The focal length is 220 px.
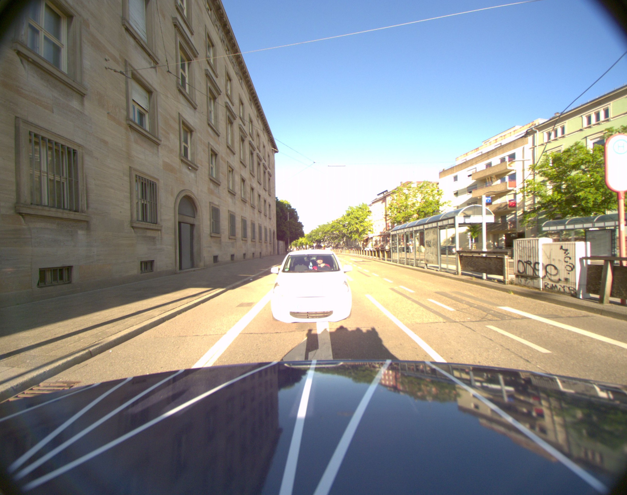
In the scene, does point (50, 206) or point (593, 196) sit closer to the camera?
point (50, 206)

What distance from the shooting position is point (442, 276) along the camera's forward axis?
9983 millimetres

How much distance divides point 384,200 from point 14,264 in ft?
216

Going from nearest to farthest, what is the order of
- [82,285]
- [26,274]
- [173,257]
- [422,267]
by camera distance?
[26,274] → [82,285] → [173,257] → [422,267]

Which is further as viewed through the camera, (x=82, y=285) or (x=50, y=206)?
(x=82, y=285)

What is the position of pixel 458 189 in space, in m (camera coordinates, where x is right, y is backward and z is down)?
(25.48, -39.01, -10.76)

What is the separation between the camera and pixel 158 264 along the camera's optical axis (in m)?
10.4

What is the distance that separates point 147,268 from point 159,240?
1405 millimetres

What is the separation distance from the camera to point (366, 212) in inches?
2515

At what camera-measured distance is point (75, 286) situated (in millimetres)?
6804

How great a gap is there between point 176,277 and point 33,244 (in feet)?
18.8

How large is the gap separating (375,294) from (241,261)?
55.9ft

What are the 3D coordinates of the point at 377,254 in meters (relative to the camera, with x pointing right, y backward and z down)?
(6.32, -22.23, 0.46)

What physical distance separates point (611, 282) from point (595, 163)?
25.9 metres

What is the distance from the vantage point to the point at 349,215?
225 feet

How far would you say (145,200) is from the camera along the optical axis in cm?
1010

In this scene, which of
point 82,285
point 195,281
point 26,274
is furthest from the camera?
point 195,281

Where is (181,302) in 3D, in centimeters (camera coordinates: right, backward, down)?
(-402, -663, 160)

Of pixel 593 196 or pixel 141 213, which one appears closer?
pixel 141 213

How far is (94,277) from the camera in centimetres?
740

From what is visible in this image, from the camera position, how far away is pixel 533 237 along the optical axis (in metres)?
28.3

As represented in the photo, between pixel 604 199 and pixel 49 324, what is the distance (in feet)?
108

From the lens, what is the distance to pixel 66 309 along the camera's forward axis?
574cm
